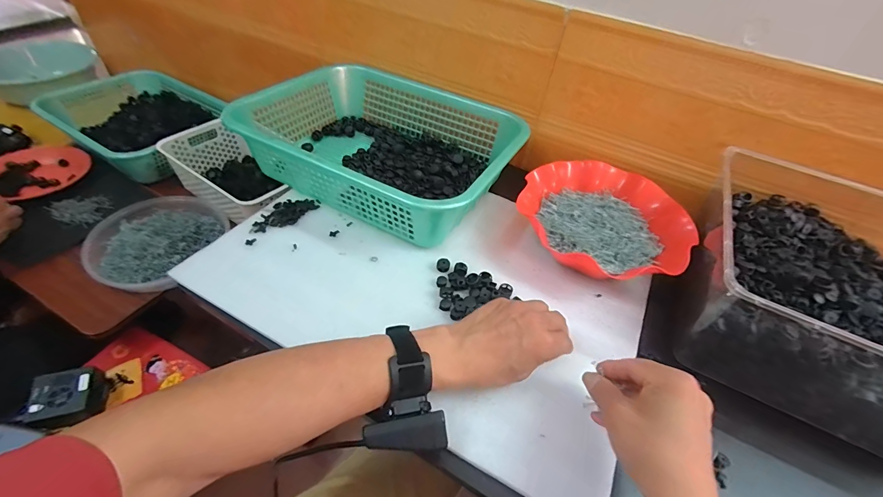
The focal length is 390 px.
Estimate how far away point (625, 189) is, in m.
0.512
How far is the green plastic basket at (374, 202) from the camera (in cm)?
59.9
